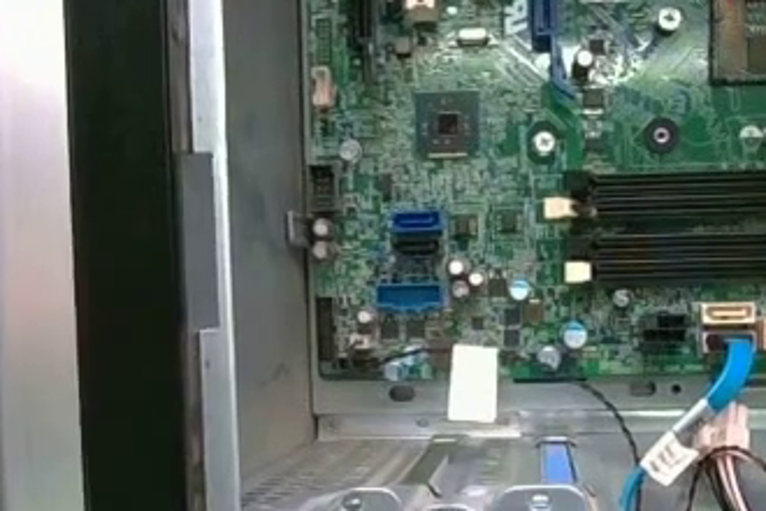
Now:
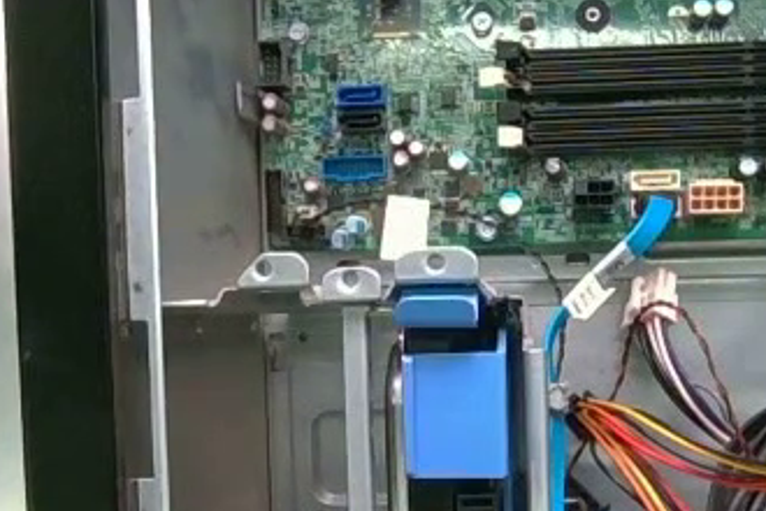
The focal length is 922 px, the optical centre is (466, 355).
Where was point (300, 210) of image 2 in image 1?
[353, 339]
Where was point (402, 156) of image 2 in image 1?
[462, 287]
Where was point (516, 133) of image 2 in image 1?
[584, 268]
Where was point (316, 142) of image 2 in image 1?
[368, 266]
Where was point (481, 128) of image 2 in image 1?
[543, 254]
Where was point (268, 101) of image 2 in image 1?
[319, 226]
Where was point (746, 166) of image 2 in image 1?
out of view
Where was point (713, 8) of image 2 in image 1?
out of view
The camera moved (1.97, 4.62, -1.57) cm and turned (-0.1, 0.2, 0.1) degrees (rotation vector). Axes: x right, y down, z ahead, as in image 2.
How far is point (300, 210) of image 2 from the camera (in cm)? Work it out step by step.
In image 1: (353, 339)
Lens distortion: small
Corrected for the turn = (353, 339) rotated by (0.1, -0.2, -0.1) degrees = (350, 338)
Shift in y = 338 - 210 = 128 px
Pixels from centre = 338 - 355 = -17 px
Depth = (focal length · move down - pixels from centre · move ahead) / shift = (922 · 4.62 - (-17) · (-1.57)) / 128 = (4259.64 - 26.69) / 128 = 4232.95 / 128 = 33.1 cm
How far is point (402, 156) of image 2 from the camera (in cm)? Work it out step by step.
In image 1: (462, 287)
Lens distortion: small
Corrected for the turn = (462, 287) rotated by (0.1, -0.2, -0.1) degrees = (459, 285)
Shift in y = 285 - 156 = 129 px
Pixels from centre = 285 - 355 = -70 px
Depth = (focal length · move down - pixels from centre · move ahead) / shift = (922 · 4.62 - (-70) · (-1.57)) / 129 = (4259.64 - 109.9) / 129 = 4149.74 / 129 = 32.2 cm
